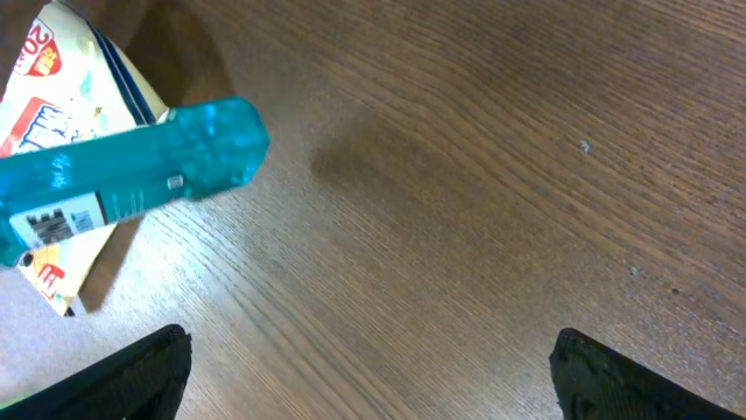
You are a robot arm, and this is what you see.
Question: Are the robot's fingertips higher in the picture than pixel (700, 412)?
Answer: Yep.

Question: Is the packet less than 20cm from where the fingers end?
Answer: nope

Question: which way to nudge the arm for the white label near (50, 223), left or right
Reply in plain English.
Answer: Relative to my fingers, the white label near (50, 223) is on my left.

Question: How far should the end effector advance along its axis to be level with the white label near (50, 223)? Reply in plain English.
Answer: Along where the gripper points, the separation between its tips and the white label near (50, 223) is 6.1cm.

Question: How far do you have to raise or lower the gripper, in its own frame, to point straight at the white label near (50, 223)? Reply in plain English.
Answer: To bring the jaws onto the white label near (50, 223) vertically in the wrist view, the gripper should travel 0.4cm up.

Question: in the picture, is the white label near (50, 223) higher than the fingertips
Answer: Yep.

